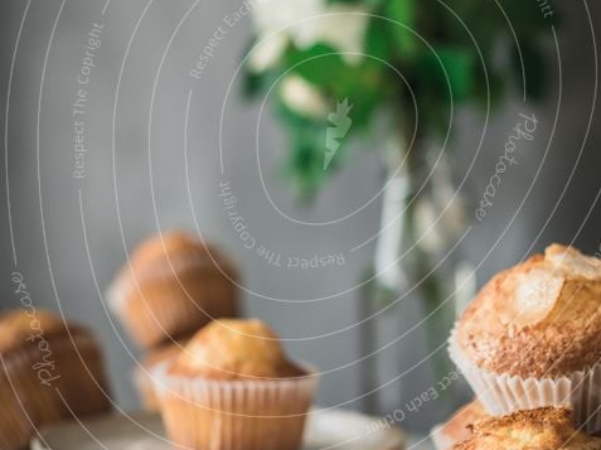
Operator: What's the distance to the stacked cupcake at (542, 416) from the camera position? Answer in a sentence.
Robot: The stacked cupcake at (542, 416) lies at roughly 0.688 metres from the camera.
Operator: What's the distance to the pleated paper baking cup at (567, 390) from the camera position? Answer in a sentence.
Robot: The pleated paper baking cup at (567, 390) lies at roughly 0.701 metres from the camera.
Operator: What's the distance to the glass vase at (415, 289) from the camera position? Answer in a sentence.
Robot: The glass vase at (415, 289) lies at roughly 0.954 metres from the camera.
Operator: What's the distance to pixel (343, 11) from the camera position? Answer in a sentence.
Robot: Pixel (343, 11) lies at roughly 0.913 metres from the camera.
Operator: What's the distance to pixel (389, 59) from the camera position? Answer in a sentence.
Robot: Pixel (389, 59) lies at roughly 0.920 metres from the camera.
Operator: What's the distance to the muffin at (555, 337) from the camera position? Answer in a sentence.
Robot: The muffin at (555, 337) lies at roughly 0.697 metres from the camera.
